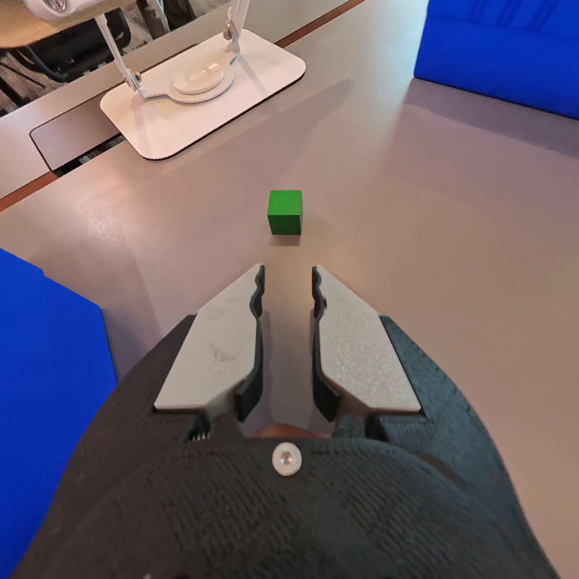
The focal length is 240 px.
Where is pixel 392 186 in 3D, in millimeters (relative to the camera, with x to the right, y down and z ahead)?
(91, -91, 215)

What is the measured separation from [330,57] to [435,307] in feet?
1.089

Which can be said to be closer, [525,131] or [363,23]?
[525,131]

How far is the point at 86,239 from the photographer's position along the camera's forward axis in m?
0.225

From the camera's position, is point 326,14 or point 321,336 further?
point 326,14

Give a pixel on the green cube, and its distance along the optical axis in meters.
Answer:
[285, 212], 0.184 meters

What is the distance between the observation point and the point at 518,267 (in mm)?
175

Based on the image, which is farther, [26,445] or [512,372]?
[512,372]

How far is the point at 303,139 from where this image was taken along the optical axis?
0.820 ft

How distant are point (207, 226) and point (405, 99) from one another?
24.8 centimetres

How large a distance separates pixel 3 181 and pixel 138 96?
17.9 centimetres

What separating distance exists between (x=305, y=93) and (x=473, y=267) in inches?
10.20

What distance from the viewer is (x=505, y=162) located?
21.3 centimetres

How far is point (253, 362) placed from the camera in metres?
0.075

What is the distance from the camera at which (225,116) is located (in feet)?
0.888

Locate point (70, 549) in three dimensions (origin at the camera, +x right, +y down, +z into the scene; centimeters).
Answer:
(-3.5, 4.2, 3.9)

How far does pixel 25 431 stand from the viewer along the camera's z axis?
0.318ft

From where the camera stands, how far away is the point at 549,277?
170 mm
